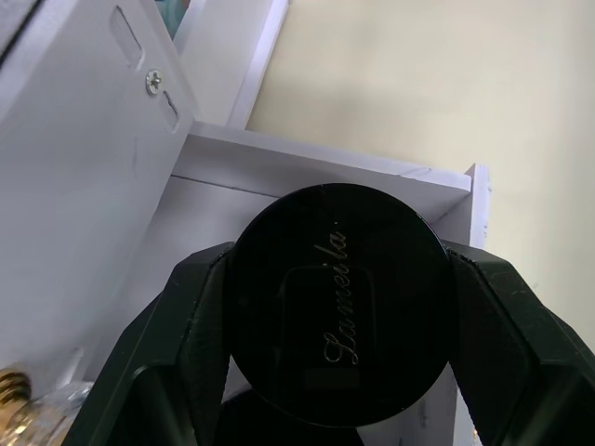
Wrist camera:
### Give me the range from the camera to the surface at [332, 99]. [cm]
20.0 cm

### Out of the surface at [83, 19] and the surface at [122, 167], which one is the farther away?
the surface at [122, 167]

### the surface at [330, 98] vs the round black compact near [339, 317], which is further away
the surface at [330, 98]

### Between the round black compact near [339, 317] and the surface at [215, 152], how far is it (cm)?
7.0 cm

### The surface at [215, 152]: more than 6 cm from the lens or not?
yes

